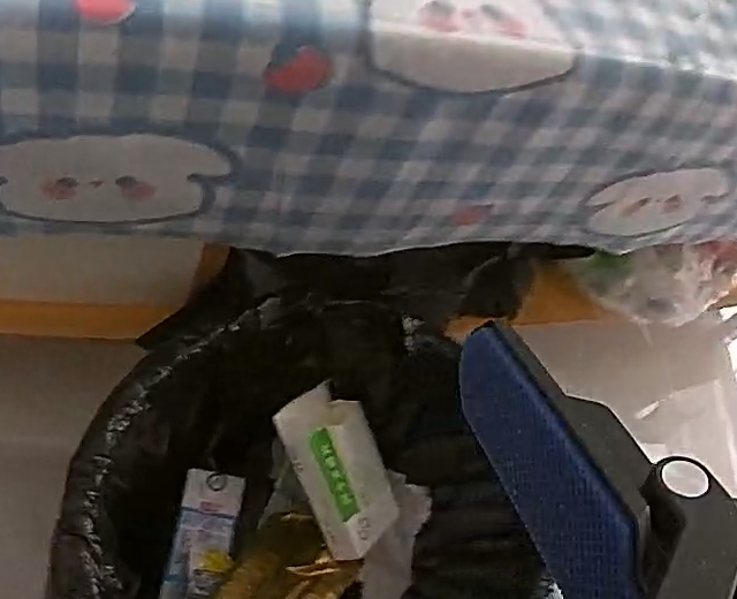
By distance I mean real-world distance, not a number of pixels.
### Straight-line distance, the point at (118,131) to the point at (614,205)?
roughly 30 cm

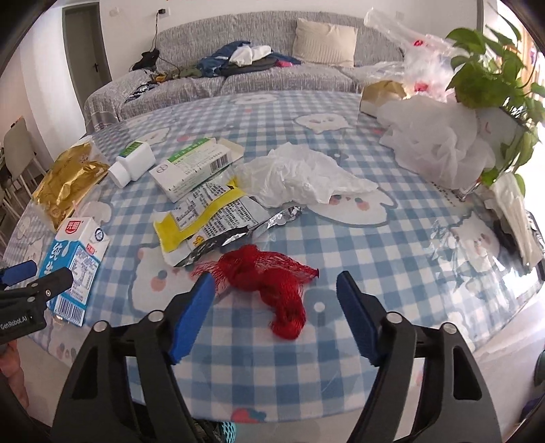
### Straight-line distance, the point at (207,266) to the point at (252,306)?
roughly 5 cm

